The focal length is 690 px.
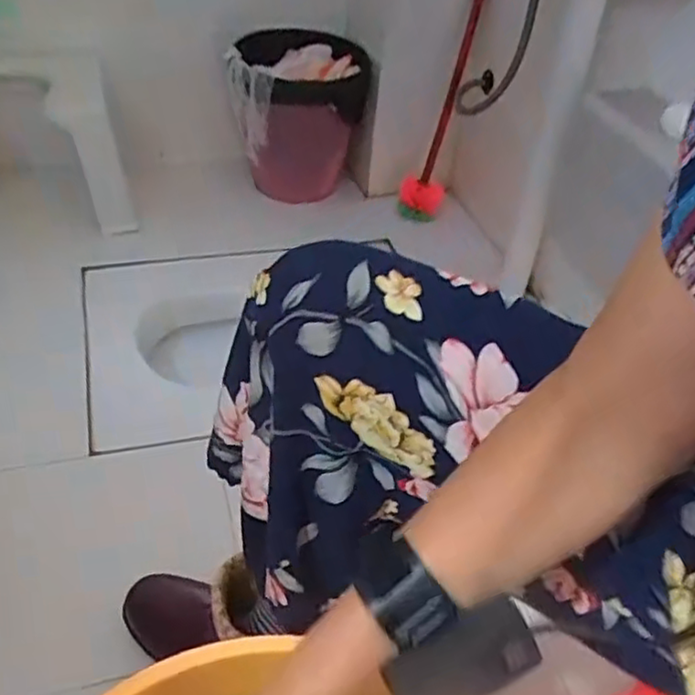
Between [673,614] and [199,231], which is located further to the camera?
[199,231]

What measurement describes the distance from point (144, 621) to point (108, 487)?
0.894ft

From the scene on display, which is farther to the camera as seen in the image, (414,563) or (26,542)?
(26,542)

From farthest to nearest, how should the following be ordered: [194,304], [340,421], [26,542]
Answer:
[194,304] > [26,542] > [340,421]

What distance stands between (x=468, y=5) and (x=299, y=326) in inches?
41.56

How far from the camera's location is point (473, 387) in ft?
1.33

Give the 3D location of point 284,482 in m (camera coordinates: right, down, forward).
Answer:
(-0.044, 0.095, 0.486)

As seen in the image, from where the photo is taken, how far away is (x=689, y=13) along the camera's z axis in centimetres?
75.7

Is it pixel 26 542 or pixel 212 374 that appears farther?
pixel 212 374

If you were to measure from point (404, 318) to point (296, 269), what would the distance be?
0.253 feet

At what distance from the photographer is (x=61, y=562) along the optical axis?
3.092 feet

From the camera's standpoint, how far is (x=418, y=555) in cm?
34.8

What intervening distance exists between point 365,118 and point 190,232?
42.2 centimetres

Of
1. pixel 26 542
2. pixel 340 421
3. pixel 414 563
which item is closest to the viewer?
pixel 414 563

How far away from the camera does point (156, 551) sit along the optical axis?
98.2cm

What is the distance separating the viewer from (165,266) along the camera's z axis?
1278mm

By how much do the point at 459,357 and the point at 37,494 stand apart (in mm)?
713

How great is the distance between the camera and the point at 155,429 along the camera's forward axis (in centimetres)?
95.7

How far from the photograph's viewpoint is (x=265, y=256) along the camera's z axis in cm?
130.1

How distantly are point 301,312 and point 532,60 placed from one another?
87.5 centimetres

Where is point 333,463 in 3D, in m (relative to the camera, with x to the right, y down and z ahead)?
(-0.010, 0.080, 0.475)

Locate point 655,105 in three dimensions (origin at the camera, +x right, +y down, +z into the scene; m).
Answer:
(0.364, -0.286, 0.817)

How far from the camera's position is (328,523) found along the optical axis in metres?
0.51
